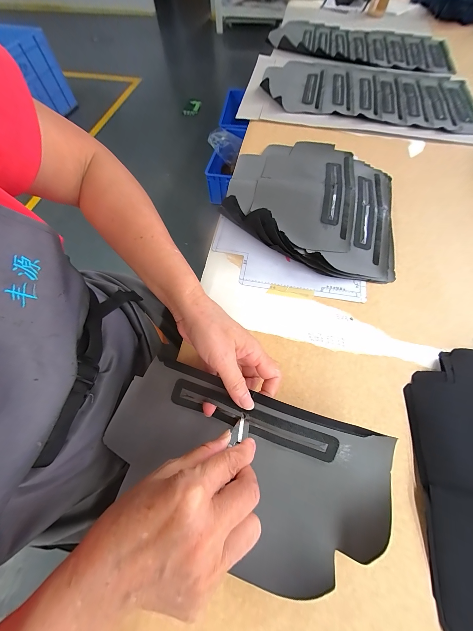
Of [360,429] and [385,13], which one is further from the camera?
[385,13]

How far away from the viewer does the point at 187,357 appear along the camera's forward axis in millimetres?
307

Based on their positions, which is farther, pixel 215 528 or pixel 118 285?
pixel 118 285

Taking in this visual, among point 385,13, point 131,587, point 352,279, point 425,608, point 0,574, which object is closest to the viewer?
point 131,587

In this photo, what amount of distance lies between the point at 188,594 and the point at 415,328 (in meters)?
0.366

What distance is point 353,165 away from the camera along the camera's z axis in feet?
1.478

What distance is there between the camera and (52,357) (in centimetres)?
19.3

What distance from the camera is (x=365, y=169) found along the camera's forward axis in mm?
454

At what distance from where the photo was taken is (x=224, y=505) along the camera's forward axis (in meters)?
0.160

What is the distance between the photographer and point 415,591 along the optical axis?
0.209 metres

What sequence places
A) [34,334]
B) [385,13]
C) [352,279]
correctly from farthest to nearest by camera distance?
[385,13], [352,279], [34,334]

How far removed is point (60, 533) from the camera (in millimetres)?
301

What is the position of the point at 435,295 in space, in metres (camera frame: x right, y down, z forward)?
(0.298, -0.030, 0.347)

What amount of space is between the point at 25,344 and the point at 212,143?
62.84 inches

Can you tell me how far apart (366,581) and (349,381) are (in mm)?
180

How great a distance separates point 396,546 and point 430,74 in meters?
1.072

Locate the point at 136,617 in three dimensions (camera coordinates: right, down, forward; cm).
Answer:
(-8.7, 26.4, 20.2)

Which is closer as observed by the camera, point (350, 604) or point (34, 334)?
point (34, 334)

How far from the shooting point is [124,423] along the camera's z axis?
265 millimetres

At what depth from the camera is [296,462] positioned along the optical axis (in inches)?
9.24

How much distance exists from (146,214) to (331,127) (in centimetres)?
53.8

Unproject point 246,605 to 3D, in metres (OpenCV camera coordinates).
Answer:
(0.009, 0.259, 0.206)

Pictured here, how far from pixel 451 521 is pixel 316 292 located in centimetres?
27.7
